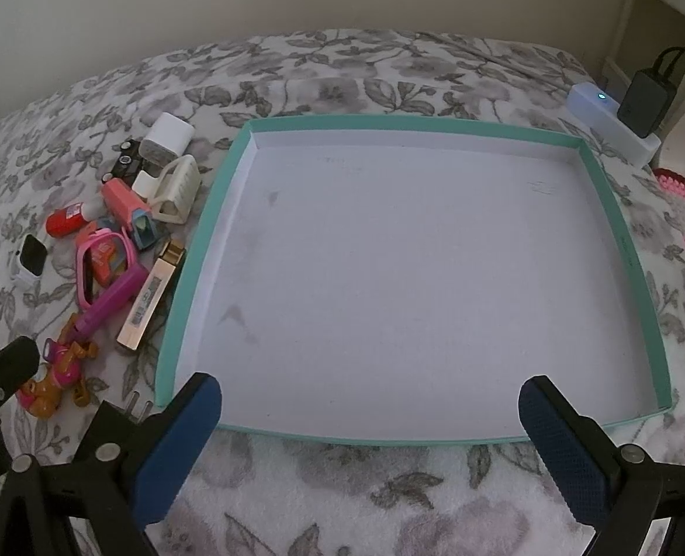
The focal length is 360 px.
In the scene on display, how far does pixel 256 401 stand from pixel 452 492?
0.117 m

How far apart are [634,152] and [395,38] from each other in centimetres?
33.3

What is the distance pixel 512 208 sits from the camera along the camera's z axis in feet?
0.792

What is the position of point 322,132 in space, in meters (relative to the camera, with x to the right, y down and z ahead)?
(-0.017, -0.118, 0.276)

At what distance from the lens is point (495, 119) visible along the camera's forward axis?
0.978 feet

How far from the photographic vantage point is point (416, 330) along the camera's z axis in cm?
20.2

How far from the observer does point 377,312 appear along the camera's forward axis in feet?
0.689

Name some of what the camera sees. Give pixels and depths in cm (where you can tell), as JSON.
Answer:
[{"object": "pink toy pup", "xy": [54, 376]}, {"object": "shallow teal tray", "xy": [203, 233], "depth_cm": 22.0}, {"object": "white power strip", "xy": [615, 125], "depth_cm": 26.5}, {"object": "gold harmonica", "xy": [151, 295], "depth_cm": 21.0}]

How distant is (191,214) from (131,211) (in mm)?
54

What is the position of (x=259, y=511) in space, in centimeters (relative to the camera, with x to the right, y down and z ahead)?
(-4.6, 12.3, 15.8)

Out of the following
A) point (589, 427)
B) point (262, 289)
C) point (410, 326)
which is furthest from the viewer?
point (262, 289)

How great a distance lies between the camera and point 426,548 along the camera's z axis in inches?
5.59

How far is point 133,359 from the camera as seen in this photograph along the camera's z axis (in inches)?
8.19

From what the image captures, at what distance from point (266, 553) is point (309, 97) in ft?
1.233

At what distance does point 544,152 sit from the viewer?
0.857ft

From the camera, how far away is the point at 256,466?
0.171 metres

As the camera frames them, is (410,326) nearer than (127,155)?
Yes
